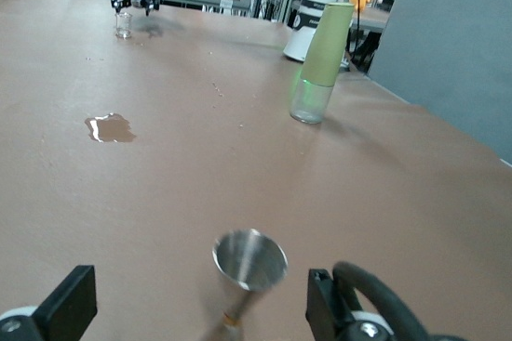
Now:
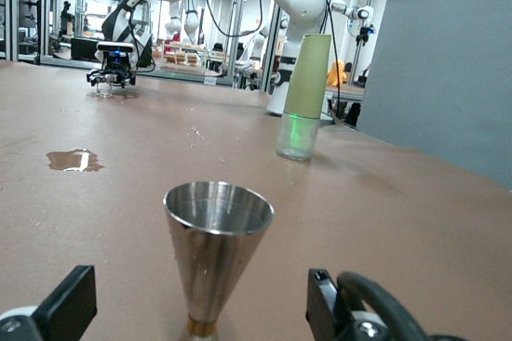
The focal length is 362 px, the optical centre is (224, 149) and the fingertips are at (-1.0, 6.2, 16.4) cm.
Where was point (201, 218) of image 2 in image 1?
[235, 272]
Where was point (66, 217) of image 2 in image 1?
[115, 196]
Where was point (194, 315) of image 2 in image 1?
[228, 313]
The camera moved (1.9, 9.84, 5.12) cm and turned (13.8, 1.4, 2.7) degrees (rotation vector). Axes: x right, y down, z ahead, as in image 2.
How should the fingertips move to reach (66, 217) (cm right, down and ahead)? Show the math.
Match in image 1: (115, 196)
Lens distortion: small
Corrected for the turn = (115, 196) rotated by (-13.8, -1.4, -2.7) degrees = (102, 296)
Shift in y = 296 - 217 = 79 px
Pixels from centre = 296 - 149 = 147 px
Depth = (focal length * move down - pixels from centre * move ahead) / shift = (362 * 9.84 - 147 * 5.12) / 79 = (3562.08 - 752.64) / 79 = 2809.44 / 79 = 35.6 cm
Right of the camera = (x - centre x) * depth / focal length = (66 - 224) * 35.6 / 362 = -15.5 cm
Down from the camera = (y - centre y) * depth / focal length = (217 - 149) * 35.6 / 362 = 6.7 cm
From the fingertips = (right, down, depth) - fingertips = (-15.5, 6.7, 35.6) - (-1.0, 6.2, 16.4) = (-14.5, 0.5, 19.2) cm
Between the fingers? no
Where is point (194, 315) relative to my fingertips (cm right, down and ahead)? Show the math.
Match in image 1: (228, 313)
Lens distortion: small
Corrected for the turn = (228, 313) rotated by (-13.8, -1.4, -2.7) degrees = (230, 433)
Shift in y = 433 - 315 = 118 px
Pixels from centre = 433 - 149 = 284 px
Depth = (focal length * move down - pixels from centre * move ahead) / shift = (362 * 9.84 - 284 * 5.12) / 118 = (3562.08 - 1454.08) / 118 = 2108 / 118 = 17.9 cm
Right of the camera = (x - centre x) * depth / focal length = (194 - 224) * 17.9 / 362 = -1.5 cm
Down from the camera = (y - centre y) * depth / focal length = (315 - 149) * 17.9 / 362 = 8.2 cm
From the fingertips = (right, down, depth) - fingertips = (-1.5, 8.2, 17.9) - (-1.0, 6.2, 16.4) = (-0.5, 2.0, 1.5) cm
Between the fingers? no
